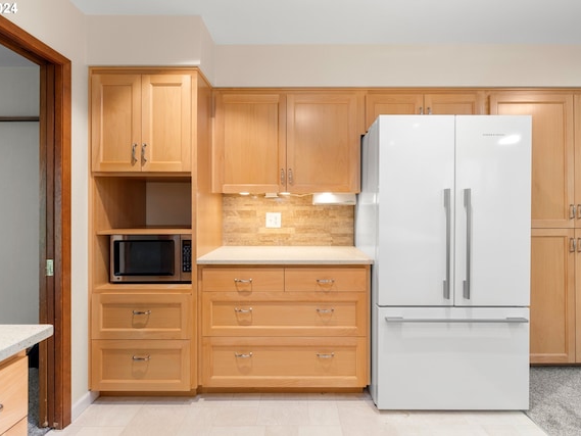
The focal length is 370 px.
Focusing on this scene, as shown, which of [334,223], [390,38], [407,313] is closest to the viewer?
[407,313]

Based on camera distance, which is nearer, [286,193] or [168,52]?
[168,52]

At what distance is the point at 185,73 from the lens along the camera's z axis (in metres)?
2.27

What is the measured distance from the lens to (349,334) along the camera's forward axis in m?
2.29

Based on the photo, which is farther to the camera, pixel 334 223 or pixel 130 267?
pixel 334 223

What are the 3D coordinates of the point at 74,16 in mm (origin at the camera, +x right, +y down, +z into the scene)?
(-1239, -1153, 2136)

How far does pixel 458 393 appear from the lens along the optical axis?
83.9 inches

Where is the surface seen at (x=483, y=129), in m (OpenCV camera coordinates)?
(1.10, -0.51, 2.08)

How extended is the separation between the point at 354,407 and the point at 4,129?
311 centimetres

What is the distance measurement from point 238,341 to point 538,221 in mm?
2251

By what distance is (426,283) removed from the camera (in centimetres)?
212

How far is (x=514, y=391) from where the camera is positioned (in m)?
2.12

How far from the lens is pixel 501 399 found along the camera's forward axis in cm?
212

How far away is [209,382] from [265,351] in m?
0.40

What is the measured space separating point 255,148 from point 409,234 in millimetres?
1242

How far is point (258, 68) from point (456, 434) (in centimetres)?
258

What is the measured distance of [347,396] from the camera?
235 cm

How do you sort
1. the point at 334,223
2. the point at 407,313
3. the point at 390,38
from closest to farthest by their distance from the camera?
the point at 407,313 < the point at 390,38 < the point at 334,223

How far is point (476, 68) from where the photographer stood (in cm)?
257

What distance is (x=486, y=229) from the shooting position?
82.1 inches

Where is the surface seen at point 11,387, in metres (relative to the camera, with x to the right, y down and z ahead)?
(-0.72, 0.44, 0.96)

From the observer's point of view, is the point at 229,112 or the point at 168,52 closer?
the point at 168,52

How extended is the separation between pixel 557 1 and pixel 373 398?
2.58 m
